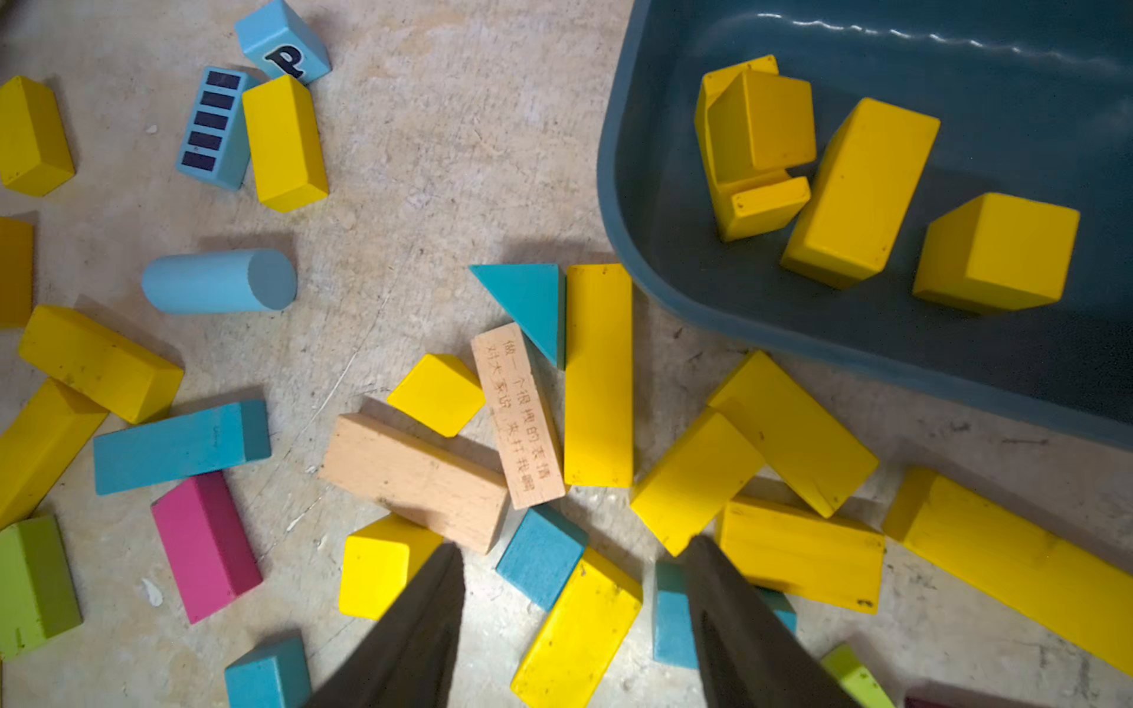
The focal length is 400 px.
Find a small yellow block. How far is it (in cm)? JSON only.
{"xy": [564, 665], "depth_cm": 16.4}
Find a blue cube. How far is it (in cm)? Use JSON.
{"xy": [537, 564], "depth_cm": 16.9}
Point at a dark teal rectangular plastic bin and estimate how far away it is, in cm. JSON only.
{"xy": [1021, 72], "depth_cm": 16.7}
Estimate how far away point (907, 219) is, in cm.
17.0
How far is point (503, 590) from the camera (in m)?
0.184
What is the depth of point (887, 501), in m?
0.165
